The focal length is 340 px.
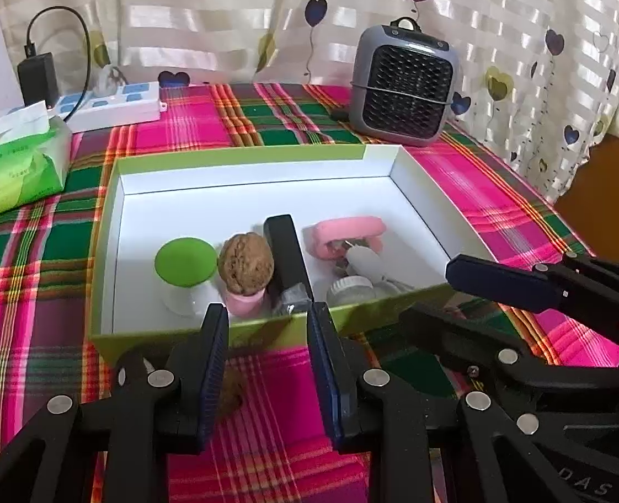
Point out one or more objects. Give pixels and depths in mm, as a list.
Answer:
- grey portable heater [405,95]: 334 mm
- pink oval clip-like case [350,235]: 217 mm
- green tissue pack [3,172]: 186 mm
- small pink cup [245,301]: 173 mm
- brown wrinkled walnut [245,263]: 158 mm
- round green-topped white stand [183,264]: 166 mm

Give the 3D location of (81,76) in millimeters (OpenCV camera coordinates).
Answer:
(-304, -235, 337)

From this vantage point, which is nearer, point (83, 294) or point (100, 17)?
point (83, 294)

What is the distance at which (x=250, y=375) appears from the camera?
0.16m

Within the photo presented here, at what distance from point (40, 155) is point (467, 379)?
1.129 feet

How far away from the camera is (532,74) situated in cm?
54.0

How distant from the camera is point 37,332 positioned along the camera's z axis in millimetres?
146

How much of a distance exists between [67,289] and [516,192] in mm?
460

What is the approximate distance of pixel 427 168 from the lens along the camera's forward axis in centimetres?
35.3

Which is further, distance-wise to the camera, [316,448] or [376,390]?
[316,448]

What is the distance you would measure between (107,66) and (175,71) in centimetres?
10.1

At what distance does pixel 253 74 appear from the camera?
0.45 m

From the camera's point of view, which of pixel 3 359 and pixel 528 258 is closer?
pixel 3 359

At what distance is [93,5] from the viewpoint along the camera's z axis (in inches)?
10.77

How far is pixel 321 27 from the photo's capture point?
1.354ft

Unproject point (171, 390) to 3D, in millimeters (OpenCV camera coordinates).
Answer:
(-32, 34, 72)

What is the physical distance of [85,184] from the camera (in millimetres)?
241

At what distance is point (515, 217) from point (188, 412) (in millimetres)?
360
